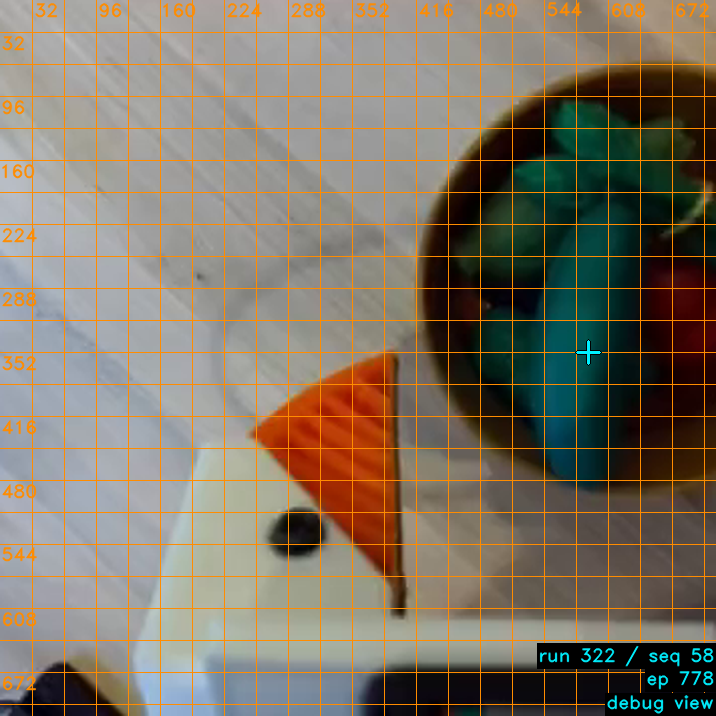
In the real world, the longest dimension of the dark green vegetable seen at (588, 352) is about 8.7 centimetres.
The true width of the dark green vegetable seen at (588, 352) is 3.3 centimetres.
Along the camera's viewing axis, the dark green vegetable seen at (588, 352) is 21.5 centimetres out.
